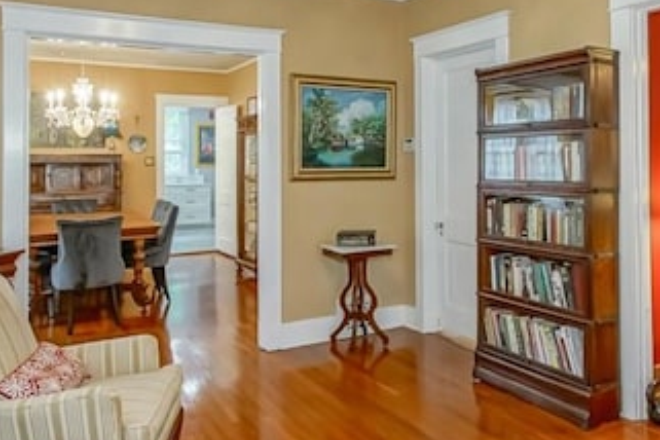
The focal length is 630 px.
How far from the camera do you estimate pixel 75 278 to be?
5.49m

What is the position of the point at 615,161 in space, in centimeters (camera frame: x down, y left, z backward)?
(-32, -155, -329)

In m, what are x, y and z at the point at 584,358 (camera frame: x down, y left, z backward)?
(0.72, -1.35, -3.33)

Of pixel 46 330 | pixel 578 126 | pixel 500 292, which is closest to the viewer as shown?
pixel 578 126

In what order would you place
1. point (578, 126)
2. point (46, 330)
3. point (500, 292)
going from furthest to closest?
1. point (46, 330)
2. point (500, 292)
3. point (578, 126)

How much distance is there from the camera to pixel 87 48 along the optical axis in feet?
24.9

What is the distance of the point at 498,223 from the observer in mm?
3884

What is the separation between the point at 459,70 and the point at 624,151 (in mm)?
1769

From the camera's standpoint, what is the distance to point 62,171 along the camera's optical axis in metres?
8.37

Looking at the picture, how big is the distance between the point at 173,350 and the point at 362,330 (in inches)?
56.3

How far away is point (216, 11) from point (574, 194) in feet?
8.94

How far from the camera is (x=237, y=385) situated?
410 centimetres

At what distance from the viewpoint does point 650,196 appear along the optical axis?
3460 millimetres

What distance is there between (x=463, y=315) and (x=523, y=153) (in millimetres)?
1684

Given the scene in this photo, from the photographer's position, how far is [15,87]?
388cm

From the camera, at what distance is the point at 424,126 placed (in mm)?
4969

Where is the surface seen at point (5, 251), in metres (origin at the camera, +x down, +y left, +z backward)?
(0.16, 1.83, -3.78)

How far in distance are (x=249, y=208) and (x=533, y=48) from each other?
17.1 feet

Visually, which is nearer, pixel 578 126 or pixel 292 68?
pixel 578 126

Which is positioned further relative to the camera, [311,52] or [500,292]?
[311,52]

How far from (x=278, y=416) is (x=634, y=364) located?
75.8 inches

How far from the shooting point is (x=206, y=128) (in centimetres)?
1041

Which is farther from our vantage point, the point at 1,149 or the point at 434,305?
the point at 434,305
